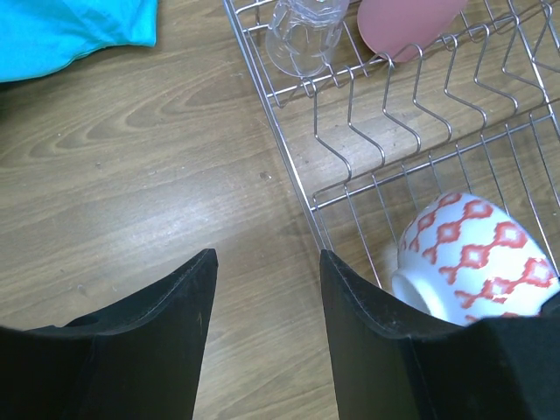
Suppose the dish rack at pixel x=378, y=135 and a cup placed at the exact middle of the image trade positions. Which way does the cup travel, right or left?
right

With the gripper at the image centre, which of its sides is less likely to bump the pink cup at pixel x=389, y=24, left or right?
left

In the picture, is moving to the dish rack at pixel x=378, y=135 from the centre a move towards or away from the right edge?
towards

